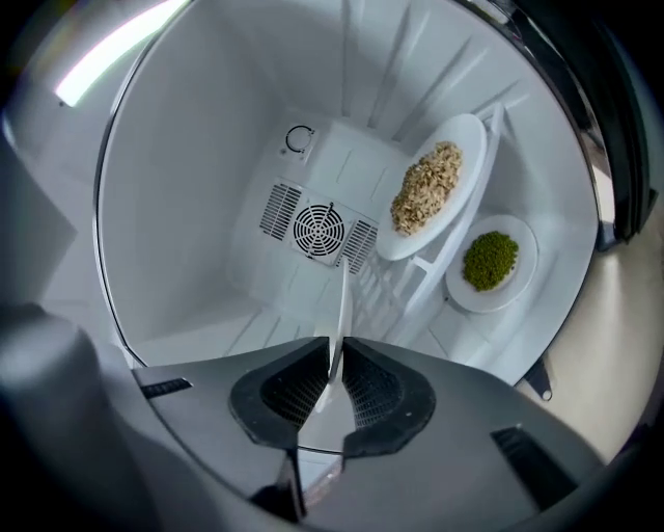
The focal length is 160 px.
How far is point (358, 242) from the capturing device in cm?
25.0

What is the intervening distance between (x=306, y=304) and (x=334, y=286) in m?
0.066

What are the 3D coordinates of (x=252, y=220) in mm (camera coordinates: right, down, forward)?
(-136, -72, 244)

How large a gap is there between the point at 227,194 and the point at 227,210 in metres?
0.026

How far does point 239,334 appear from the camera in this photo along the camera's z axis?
205 millimetres

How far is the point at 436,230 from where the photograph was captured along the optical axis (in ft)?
0.285

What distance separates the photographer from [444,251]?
87 mm

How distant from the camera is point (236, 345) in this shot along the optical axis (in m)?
0.186

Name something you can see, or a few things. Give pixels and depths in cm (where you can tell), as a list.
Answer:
- shelved food plate [430, 197]: 9.8 cm
- white plate [341, 302]

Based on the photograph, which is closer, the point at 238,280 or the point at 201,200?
the point at 201,200

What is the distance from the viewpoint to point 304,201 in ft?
0.768

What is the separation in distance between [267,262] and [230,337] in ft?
0.445

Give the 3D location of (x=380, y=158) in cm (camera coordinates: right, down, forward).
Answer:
(7.2, -16.0, 20.8)

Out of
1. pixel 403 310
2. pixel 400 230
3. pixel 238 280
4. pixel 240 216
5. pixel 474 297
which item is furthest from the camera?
pixel 238 280

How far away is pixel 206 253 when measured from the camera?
0.634 feet

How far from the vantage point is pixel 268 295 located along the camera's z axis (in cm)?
28.4

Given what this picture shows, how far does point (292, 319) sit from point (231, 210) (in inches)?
8.59

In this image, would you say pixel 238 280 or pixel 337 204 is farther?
pixel 238 280
